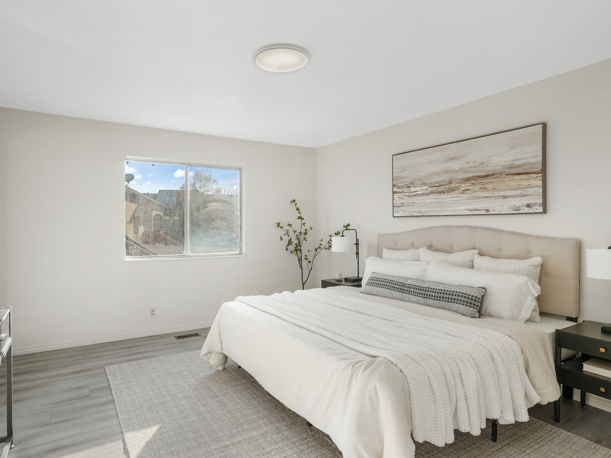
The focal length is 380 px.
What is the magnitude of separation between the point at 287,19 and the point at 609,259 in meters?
2.47

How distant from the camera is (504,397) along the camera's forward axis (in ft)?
7.25

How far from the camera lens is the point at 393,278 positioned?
12.1ft

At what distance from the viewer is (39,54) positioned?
8.25 feet

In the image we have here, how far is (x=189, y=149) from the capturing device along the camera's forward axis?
15.5 feet

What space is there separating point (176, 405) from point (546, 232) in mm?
3190

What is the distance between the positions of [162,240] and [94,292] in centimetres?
98

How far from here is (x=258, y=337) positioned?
8.96ft

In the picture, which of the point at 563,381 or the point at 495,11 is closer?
the point at 495,11

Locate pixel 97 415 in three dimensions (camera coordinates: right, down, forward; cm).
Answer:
(-143, 129, 253)

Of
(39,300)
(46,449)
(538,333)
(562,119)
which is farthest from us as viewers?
(39,300)

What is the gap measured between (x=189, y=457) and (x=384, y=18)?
2.74 m

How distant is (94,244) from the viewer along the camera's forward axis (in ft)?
13.3

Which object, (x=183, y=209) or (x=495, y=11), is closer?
(x=495, y=11)

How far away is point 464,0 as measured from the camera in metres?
2.10

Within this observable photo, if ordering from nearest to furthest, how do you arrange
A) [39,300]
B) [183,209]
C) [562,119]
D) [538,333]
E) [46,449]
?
[46,449]
[538,333]
[562,119]
[39,300]
[183,209]

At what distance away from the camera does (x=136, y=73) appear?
2.86 meters

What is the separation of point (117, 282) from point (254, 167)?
2.29 metres

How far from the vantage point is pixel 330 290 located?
3.96 m

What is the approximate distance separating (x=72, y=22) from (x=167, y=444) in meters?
2.56

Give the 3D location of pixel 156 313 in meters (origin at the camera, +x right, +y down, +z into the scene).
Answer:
(-1.80, 1.01, 4.44)

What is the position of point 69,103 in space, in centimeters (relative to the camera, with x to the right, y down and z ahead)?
(-227, -120, 351)

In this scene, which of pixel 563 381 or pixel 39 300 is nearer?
pixel 563 381
